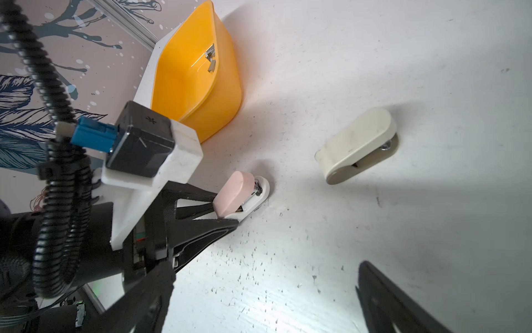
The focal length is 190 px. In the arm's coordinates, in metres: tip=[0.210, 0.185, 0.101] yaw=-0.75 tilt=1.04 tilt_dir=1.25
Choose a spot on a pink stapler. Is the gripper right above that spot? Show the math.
Pink stapler: pixel (244, 192)
Going straight down, the gripper lands at: (323, 264)
Gap right in the image ≈ -0.054 m
Gap up in the image ≈ 0.059 m
Image right, in the arm's axes = (cos(yaw), sin(yaw)) = (cos(-0.75), sin(-0.75)) = (0.732, -0.682)
Image up, in the arm's axes = (-sin(yaw), cos(yaw)) = (0.682, 0.732)
Move = gap right * image right + gap up * image up = -0.054 * (0.732, -0.682) + 0.059 * (0.682, 0.732) = (0.001, 0.080) m
Target = tip + move = (0.210, 0.185) + (0.001, 0.080) = (0.211, 0.265) m
Length of the move = sqrt(0.001^2 + 0.080^2) = 0.080 m
Lined up (within 0.02 m)? 0.080 >= 0.02, so no
